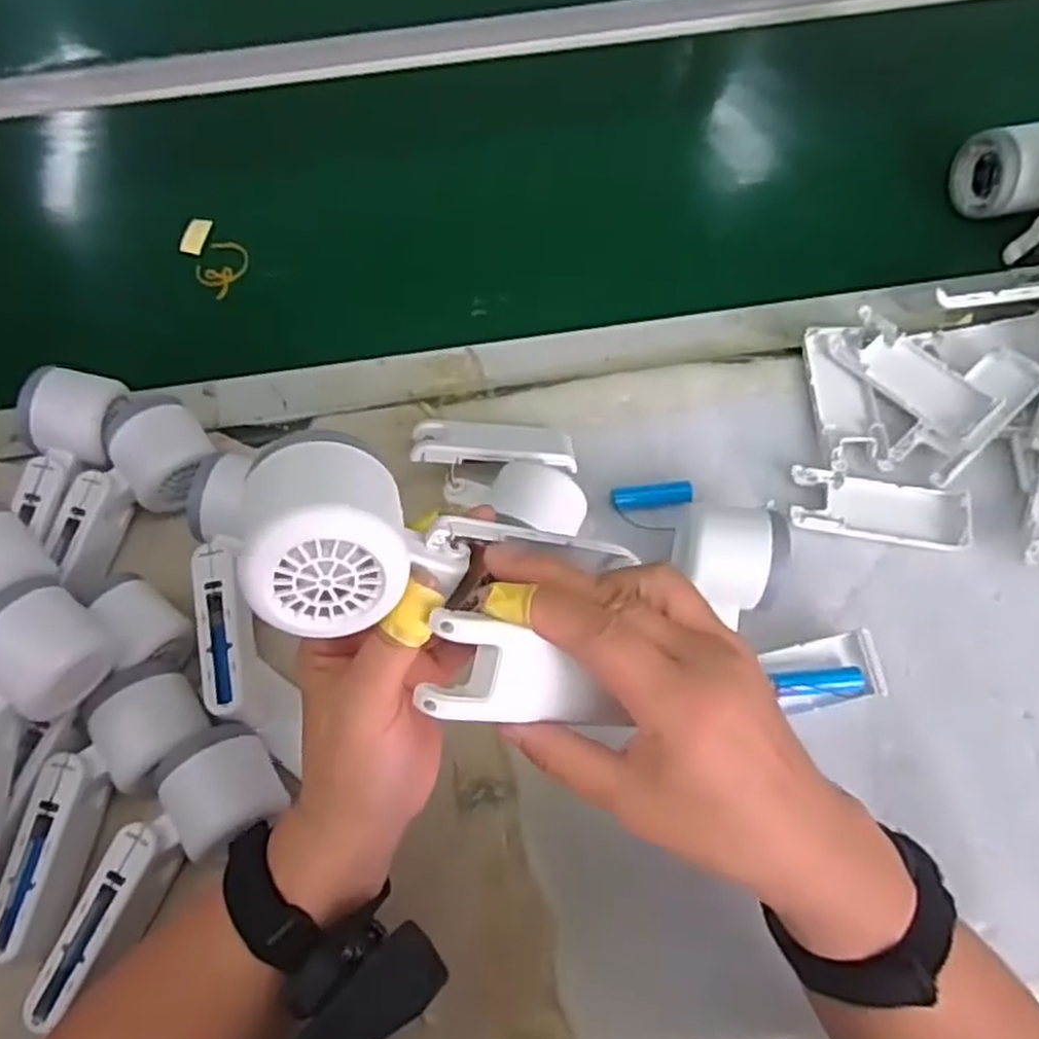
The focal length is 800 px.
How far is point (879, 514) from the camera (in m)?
0.504
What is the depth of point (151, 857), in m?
0.400
